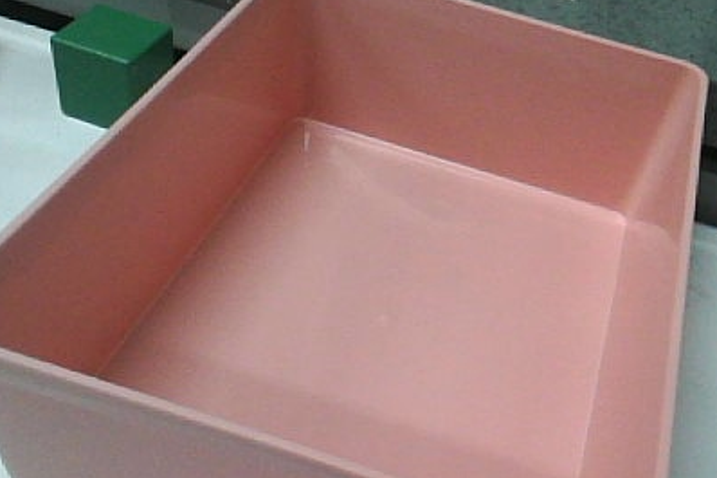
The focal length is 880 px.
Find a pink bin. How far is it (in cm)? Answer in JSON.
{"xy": [368, 264], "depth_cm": 47.4}
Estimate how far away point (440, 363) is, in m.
0.432
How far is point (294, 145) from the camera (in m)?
0.536
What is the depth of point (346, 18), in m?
0.507
